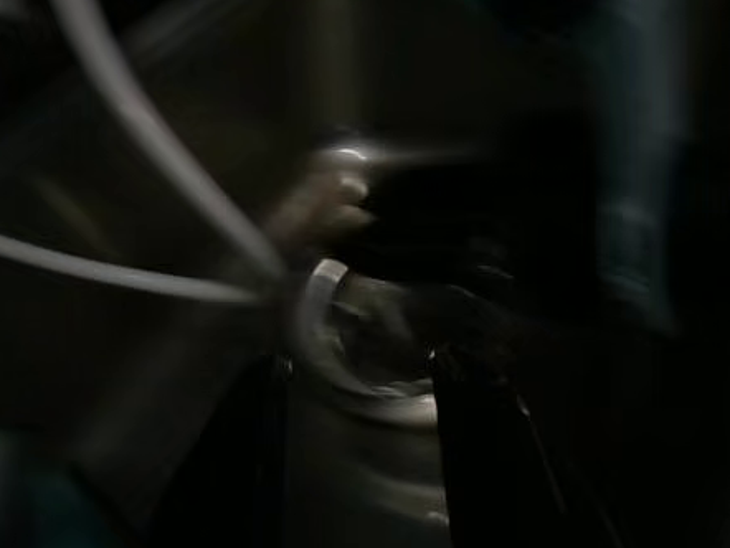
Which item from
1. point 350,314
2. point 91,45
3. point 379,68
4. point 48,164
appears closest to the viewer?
point 91,45

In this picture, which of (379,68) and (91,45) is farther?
(379,68)

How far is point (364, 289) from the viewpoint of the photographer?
0.498 meters

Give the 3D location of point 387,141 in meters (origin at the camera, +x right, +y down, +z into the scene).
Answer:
(0.020, -0.122, 0.618)

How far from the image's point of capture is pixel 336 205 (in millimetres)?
597

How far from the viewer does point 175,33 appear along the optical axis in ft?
1.510

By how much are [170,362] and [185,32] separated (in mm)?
234

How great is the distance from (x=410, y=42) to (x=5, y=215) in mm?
354

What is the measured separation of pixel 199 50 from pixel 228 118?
0.196 ft

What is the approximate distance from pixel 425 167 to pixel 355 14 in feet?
0.473

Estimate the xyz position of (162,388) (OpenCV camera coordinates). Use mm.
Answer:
(-141, 80, 457)

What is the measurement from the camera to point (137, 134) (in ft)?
0.917

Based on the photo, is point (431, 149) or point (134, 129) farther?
point (431, 149)

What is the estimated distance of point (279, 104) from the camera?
1.849ft

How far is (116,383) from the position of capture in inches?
17.27

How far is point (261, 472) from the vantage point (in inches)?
3.22

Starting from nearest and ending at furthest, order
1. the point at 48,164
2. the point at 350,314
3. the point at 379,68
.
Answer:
the point at 48,164 → the point at 350,314 → the point at 379,68

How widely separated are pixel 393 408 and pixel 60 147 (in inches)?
10.24

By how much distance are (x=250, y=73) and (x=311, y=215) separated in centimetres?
13.2

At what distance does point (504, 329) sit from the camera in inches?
19.12

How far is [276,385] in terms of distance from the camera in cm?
9.5

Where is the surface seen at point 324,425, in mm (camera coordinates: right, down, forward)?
(-28, 102, 453)
